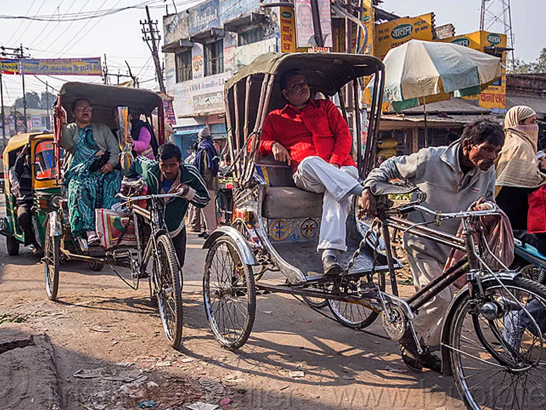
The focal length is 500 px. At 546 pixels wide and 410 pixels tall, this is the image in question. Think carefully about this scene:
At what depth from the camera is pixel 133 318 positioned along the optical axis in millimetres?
4873

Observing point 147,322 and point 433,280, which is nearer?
point 433,280

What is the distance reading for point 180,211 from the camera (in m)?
4.84

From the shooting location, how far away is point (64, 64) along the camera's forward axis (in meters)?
29.8

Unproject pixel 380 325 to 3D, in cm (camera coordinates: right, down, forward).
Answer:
(101, 112, 465)

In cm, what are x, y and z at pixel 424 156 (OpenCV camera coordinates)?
(104, -33, 339)

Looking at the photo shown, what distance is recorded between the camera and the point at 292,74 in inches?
179

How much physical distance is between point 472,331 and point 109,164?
4.19 m

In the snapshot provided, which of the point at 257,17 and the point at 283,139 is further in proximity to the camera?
the point at 257,17

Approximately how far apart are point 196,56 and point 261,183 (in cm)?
1840

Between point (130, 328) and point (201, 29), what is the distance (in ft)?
59.9

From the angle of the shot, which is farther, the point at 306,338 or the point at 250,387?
the point at 306,338

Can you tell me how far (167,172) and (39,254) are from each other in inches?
178

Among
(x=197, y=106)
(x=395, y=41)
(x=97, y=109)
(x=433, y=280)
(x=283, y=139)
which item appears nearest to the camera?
(x=433, y=280)

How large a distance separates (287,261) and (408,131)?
42.4 ft

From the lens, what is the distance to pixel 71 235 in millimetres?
6077

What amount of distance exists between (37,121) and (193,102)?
46567 millimetres

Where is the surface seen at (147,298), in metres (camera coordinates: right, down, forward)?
(-1.38, 1.02, 5.61)

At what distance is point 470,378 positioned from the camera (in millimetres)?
3097

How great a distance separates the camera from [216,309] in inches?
173

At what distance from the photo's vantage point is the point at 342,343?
165 inches

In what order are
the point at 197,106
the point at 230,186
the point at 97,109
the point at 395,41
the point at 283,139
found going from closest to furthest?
the point at 283,139, the point at 97,109, the point at 230,186, the point at 395,41, the point at 197,106

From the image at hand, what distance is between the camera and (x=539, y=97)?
1957 cm
